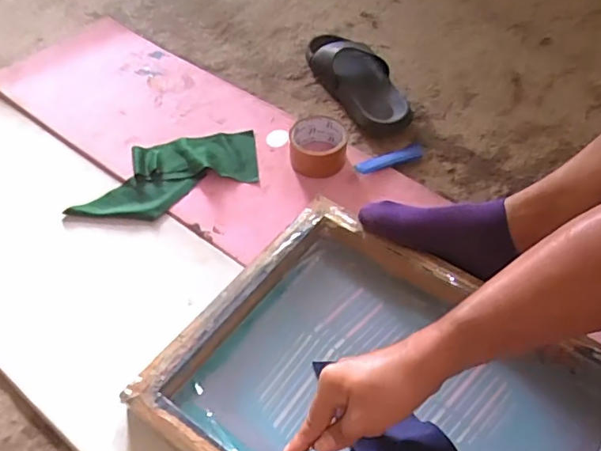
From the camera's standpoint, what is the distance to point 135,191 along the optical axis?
2.473ft

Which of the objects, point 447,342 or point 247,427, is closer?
point 447,342

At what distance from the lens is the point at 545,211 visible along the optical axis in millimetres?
558

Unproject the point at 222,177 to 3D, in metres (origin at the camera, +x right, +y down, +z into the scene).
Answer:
(-0.112, -0.069, 0.762)

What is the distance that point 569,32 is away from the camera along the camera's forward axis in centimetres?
99.1

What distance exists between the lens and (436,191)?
77.1cm

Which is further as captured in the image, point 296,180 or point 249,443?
point 296,180

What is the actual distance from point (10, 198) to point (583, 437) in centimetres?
75.9

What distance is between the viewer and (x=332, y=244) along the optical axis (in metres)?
0.68

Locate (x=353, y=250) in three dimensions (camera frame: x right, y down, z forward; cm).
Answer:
(6.7, 3.2, 66.9)

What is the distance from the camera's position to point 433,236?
63.7 cm

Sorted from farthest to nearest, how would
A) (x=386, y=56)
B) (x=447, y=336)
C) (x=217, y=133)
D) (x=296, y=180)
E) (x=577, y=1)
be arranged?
(x=577, y=1) → (x=386, y=56) → (x=217, y=133) → (x=296, y=180) → (x=447, y=336)

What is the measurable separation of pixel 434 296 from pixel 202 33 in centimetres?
70.2

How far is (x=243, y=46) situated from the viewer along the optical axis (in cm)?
99.8

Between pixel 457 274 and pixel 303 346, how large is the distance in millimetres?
200

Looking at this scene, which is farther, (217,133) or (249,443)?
(217,133)

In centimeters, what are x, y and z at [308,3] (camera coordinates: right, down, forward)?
(1.5, -44.6, 106.3)

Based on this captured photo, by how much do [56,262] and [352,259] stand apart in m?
0.39

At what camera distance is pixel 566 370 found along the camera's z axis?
56.5cm

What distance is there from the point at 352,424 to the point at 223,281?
0.28 meters

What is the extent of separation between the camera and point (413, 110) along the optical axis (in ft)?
2.87

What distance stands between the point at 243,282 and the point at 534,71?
66.7 cm

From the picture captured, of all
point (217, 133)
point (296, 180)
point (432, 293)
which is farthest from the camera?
point (217, 133)
